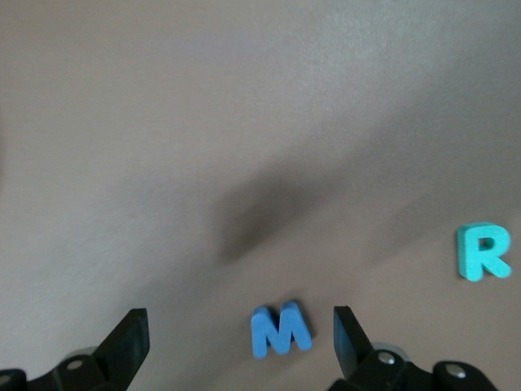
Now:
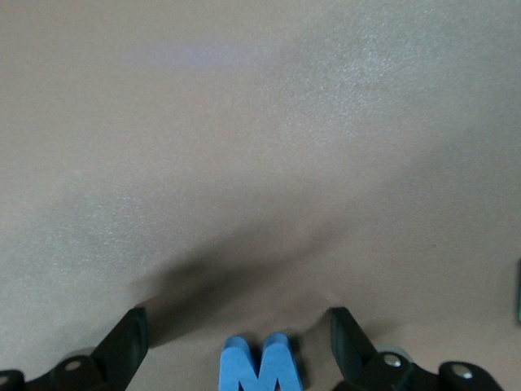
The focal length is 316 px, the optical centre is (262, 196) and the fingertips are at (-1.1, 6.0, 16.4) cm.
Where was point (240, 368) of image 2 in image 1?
[265, 327]
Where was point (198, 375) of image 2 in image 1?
[236, 336]
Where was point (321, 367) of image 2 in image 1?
[323, 321]
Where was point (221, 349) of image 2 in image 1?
[251, 316]
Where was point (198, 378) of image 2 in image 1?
[237, 337]
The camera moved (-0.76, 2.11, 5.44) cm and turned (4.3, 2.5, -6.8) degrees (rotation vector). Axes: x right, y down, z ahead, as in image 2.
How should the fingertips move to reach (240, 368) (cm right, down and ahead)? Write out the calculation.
Same point in image 1: (265, 327)
Lens distortion: small, but the shift is too small to rely on once the turn is undone
Depth ≈ 13.5 cm
Right of the camera = (x - centre x) · depth / focal length = (240 - 262) · 13.5 / 316 = -0.9 cm
Down from the camera = (y - centre y) · depth / focal length = (368 - 196) · 13.5 / 316 = 7.3 cm
From the fingertips = (right, down, depth) - fingertips = (-0.9, 7.3, 13.5) - (-1.1, 6.0, 16.4) = (0.2, 1.3, -2.9) cm
Between the fingers? maybe
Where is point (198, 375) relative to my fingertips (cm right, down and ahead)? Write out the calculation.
Same point in image 1: (236, 336)
Lens distortion: small, but the shift is too small to rely on once the turn is undone
Depth ≈ 14.6 cm
Right of the camera = (x - centre x) · depth / focal length = (198 - 262) · 14.6 / 316 = -3.0 cm
Down from the camera = (y - centre y) · depth / focal length = (375 - 196) · 14.6 / 316 = 8.3 cm
From the fingertips = (right, down, depth) - fingertips = (-3.0, 8.3, 14.6) - (-1.1, 6.0, 16.4) = (-1.9, 2.3, -1.8) cm
Between the fingers? no
